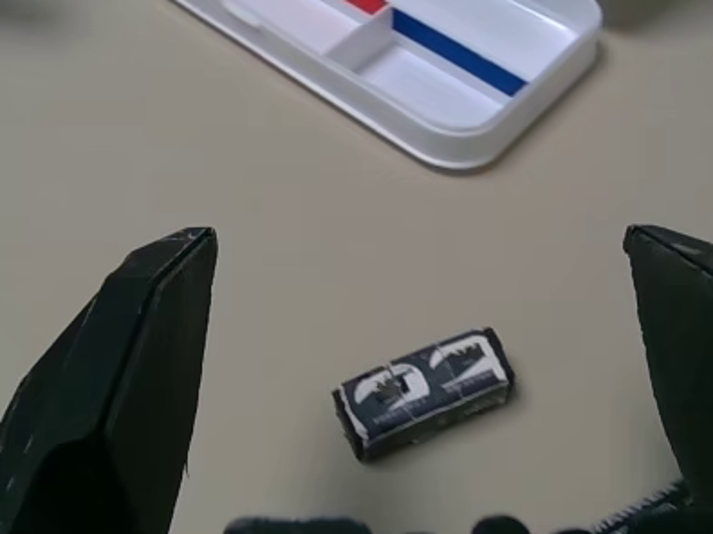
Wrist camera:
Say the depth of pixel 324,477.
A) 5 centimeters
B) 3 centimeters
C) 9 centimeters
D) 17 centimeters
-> D)
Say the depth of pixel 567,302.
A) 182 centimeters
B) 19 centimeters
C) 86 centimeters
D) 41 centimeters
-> B)
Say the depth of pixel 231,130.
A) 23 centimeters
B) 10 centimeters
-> A)
